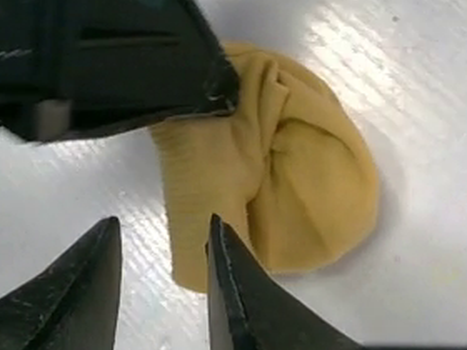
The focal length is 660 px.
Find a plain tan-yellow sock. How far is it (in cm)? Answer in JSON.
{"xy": [284, 169], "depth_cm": 21.2}
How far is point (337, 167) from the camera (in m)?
0.205
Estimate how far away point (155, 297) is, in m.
0.240
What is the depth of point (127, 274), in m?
0.245
